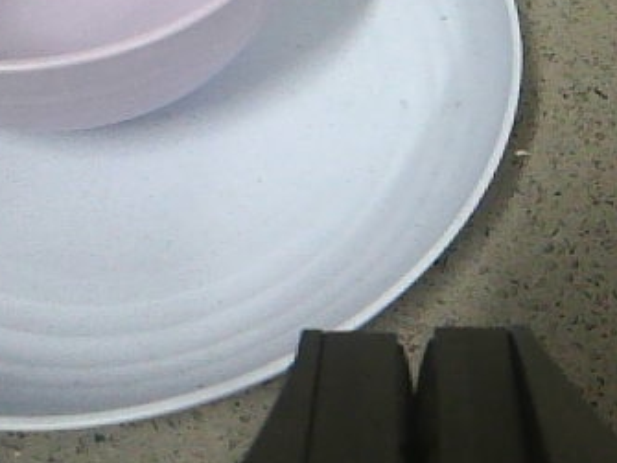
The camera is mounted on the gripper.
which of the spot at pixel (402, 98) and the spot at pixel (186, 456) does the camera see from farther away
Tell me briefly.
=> That's the spot at pixel (402, 98).
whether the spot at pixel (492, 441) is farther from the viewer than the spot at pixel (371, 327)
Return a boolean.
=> False
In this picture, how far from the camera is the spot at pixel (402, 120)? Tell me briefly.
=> 10.1 inches.
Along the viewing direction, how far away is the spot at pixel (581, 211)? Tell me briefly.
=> It's roughly 9.8 inches from the lens.
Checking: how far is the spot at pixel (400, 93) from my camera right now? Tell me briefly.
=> It's 10.3 inches away.
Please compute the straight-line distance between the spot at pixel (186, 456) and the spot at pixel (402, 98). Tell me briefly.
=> 4.4 inches
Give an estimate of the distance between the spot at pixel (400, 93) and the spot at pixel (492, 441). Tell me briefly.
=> The distance is about 7.1 inches.
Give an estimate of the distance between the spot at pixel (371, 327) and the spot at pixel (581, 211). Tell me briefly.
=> Best guess: 2.7 inches.
